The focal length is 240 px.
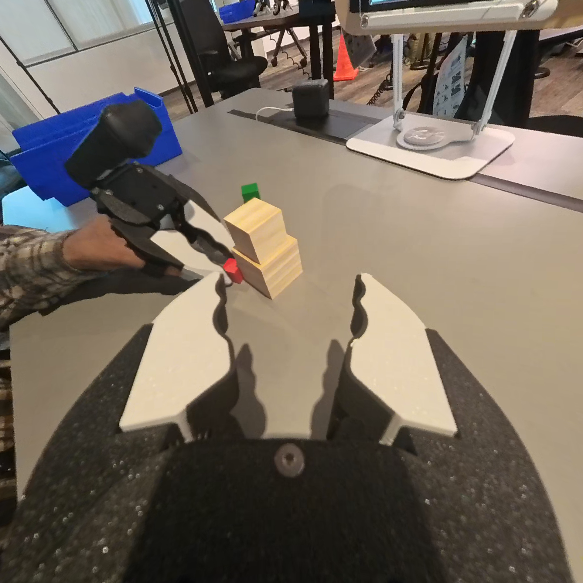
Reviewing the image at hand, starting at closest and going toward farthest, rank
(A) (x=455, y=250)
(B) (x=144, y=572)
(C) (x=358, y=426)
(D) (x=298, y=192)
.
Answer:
(B) (x=144, y=572) < (C) (x=358, y=426) < (A) (x=455, y=250) < (D) (x=298, y=192)

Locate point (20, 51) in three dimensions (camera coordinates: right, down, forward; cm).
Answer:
(-343.0, -304.2, 309.9)

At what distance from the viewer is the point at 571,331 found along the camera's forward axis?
201mm

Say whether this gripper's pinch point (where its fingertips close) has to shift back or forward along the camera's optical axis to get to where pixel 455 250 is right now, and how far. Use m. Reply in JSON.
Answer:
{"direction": "forward", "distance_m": 0.128}

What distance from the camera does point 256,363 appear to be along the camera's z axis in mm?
229

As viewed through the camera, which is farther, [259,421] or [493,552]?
[259,421]

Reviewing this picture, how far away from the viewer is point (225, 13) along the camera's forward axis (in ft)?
7.504

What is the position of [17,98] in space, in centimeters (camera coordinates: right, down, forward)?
(-357.4, -252.0, 319.4)

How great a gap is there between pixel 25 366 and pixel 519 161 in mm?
677

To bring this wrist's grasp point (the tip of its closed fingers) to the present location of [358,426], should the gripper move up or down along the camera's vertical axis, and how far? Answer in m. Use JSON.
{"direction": "down", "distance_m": 0.042}

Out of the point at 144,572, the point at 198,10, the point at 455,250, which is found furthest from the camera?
the point at 198,10

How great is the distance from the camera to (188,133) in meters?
0.642

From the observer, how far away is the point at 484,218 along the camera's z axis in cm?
29.3

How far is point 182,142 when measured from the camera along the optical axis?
607 millimetres

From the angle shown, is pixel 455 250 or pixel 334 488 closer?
pixel 334 488

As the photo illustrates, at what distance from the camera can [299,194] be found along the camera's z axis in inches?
15.29

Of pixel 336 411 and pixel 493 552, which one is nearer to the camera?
pixel 493 552

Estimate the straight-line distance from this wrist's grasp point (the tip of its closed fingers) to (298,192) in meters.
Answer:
0.289

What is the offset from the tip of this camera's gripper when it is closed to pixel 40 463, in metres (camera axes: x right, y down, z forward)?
(-0.053, 0.046, -0.092)

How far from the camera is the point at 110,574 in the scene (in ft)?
0.119

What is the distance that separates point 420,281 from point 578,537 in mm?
190

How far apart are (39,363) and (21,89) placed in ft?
16.827

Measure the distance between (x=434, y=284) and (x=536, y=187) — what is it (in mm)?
215

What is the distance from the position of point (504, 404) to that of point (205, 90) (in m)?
1.575

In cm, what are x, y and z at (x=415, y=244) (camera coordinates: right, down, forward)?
(14.6, -5.5, 28.6)

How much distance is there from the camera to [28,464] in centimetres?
20.7

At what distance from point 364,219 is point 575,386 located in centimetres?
24.8
